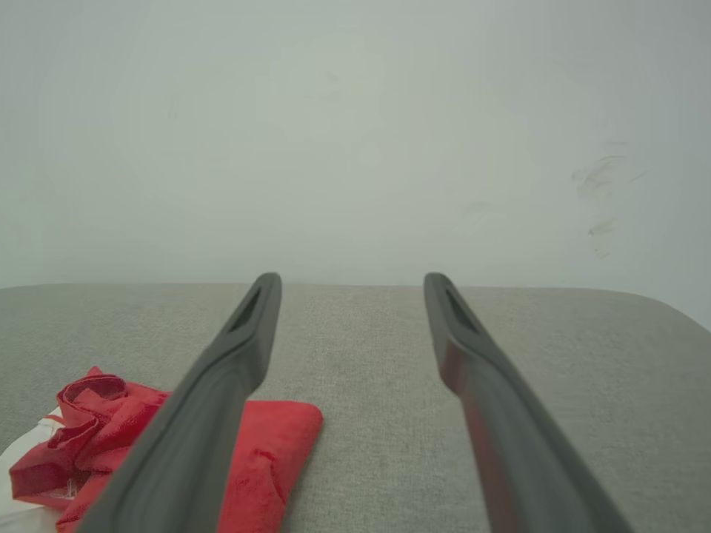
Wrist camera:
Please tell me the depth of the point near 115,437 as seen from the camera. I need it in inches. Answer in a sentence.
Looking through the camera, the point near 115,437 is about 8.6 inches away.
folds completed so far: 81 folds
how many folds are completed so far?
81 folds
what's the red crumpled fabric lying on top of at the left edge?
something white, on the grey surface
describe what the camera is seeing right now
Two dark grey gripper fingers reach over a grey surface with a bundle of red fabric and something white at lower left, against a plain pale wall with a few smudges on the right.
